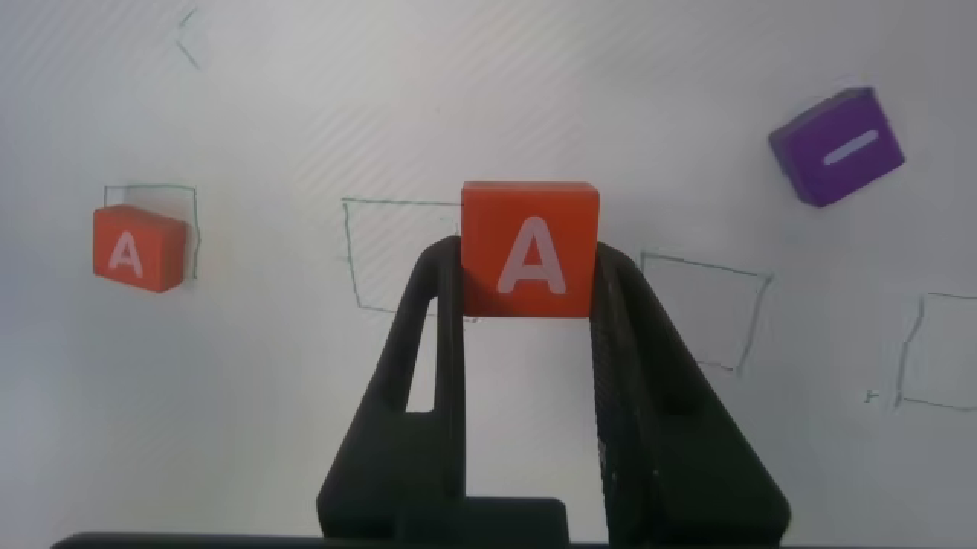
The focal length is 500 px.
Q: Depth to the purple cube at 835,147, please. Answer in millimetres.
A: 166 mm
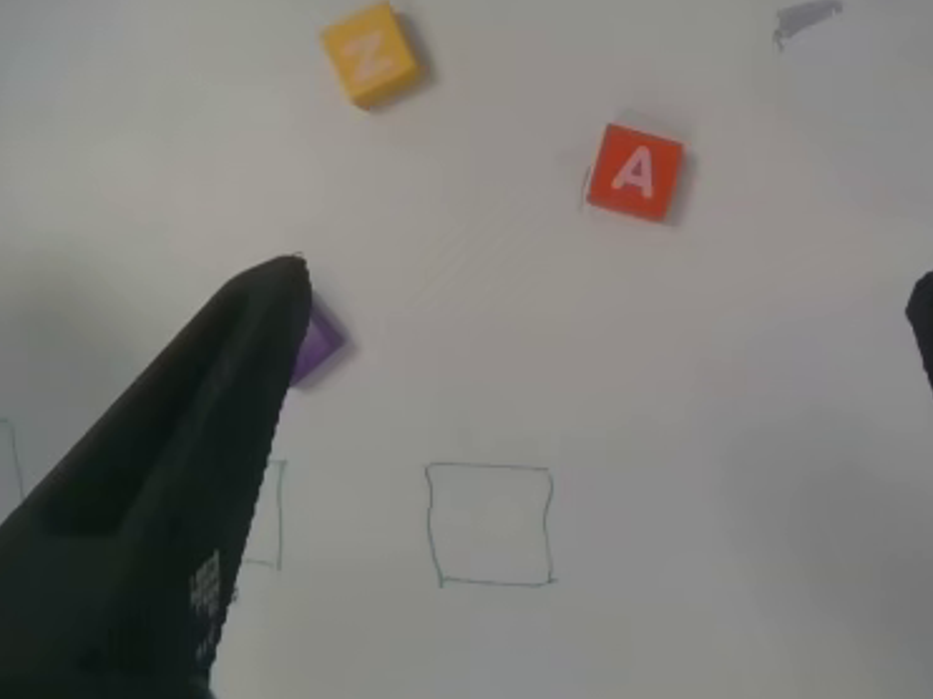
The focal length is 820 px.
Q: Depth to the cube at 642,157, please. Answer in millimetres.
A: 306 mm
